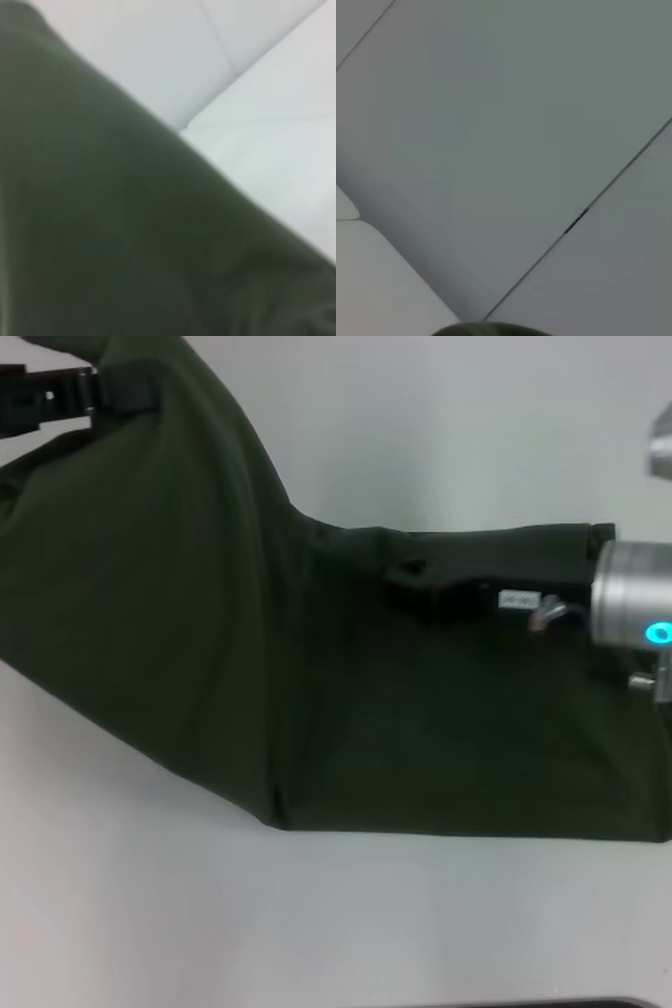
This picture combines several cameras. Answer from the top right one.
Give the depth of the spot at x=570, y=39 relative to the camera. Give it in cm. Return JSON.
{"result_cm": 93.0}
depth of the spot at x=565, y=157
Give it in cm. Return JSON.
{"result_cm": 92.8}
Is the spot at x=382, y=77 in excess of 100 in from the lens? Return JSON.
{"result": false}
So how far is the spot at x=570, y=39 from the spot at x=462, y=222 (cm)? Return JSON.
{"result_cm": 28.0}
